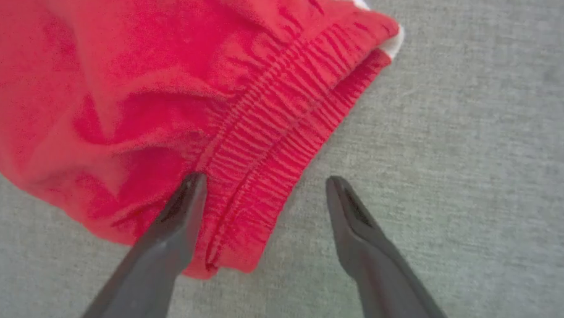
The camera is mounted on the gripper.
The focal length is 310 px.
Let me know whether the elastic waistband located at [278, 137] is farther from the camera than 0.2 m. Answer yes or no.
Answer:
no
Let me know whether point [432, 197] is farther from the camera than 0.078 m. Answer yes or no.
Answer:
yes
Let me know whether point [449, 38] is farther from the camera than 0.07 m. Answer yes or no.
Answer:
yes
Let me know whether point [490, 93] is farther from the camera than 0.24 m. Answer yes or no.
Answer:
no
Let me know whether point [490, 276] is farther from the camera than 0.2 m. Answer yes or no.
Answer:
no
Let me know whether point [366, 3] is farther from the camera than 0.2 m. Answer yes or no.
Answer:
no
